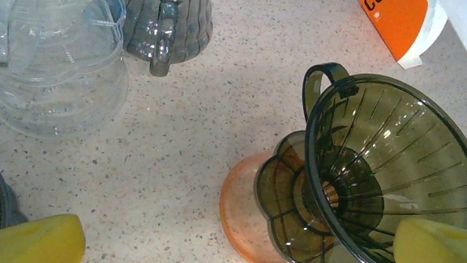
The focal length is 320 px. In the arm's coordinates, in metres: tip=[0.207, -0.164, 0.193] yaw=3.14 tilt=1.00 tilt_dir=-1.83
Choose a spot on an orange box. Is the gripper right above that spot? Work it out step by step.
Orange box: at (400, 5)
Spot straight below the gripper: (153, 262)
Offset right in the picture ≈ 0.283 m
Offset up in the picture ≈ 0.324 m
Picture right, in the arm's axes = (cos(yaw), sin(yaw)) = (cos(3.14), sin(3.14)) = (-1.000, 0.002)
Picture up, in the arm's axes = (-sin(yaw), cos(yaw)) = (-0.002, -1.000)
Move = offset right · picture right + offset up · picture up = 0.283 · (-1.000, 0.002) + 0.324 · (-0.002, -1.000) = (-0.284, -0.323) m
Target = tip + move = (0.207, -0.164) + (-0.284, -0.323) = (-0.077, -0.487) m
Length of the move = √((-0.284)² + (-0.323)²) = 0.430 m
Lined up (within 0.02 m)? 0.430 ≥ 0.02, so no
